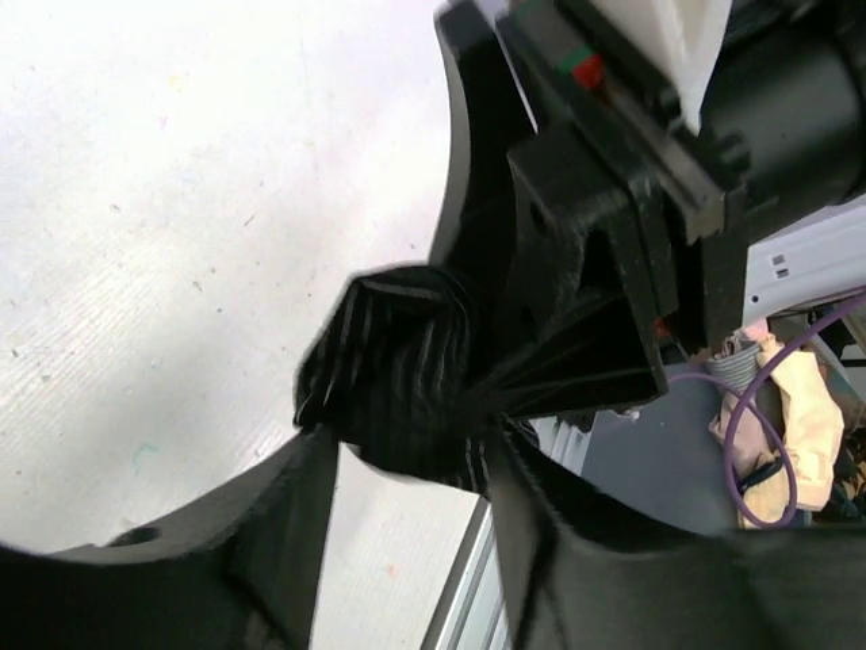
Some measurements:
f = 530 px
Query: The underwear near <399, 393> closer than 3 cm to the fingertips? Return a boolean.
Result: true
